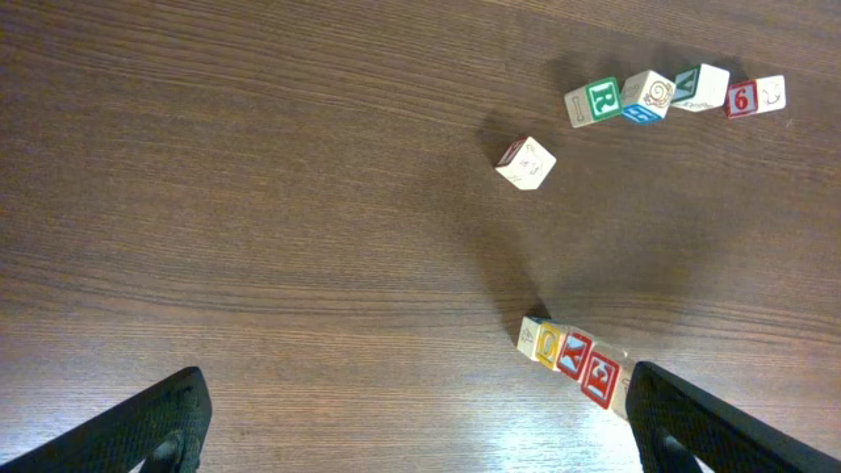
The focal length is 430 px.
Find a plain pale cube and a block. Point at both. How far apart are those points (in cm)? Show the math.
Plain pale cube: pixel (530, 327), depth ≈ 35.9 cm
Block: pixel (527, 162), depth ≈ 33.1 cm
Difference across the image ≈ 13.5 cm
Depth difference = 35.9 − 33.1 = 2.8 cm
Distance = √(difference across the image² + depth difference²) = √(13.5² + 2.8²) = 13.8 cm
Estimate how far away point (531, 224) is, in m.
0.37
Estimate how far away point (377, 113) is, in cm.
33.4
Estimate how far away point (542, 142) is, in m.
0.37
